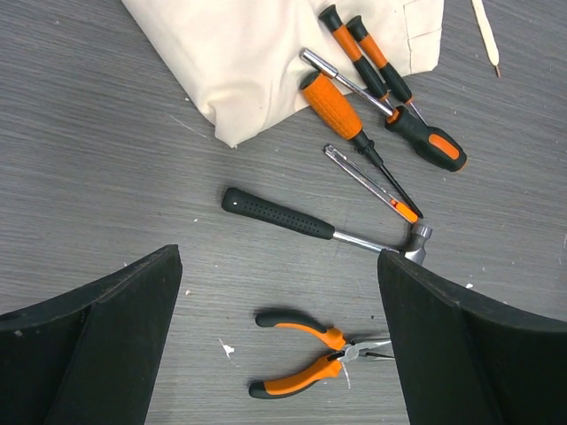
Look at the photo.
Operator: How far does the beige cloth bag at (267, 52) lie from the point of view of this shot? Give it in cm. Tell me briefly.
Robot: Depth: 27.1 centimetres.
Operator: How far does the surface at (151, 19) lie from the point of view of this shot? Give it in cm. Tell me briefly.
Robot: Depth: 25.1 centimetres.
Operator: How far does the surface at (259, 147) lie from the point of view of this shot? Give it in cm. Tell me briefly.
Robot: Depth: 31.0 centimetres.
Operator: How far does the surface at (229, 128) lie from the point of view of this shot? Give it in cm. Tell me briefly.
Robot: Depth: 27.3 centimetres.
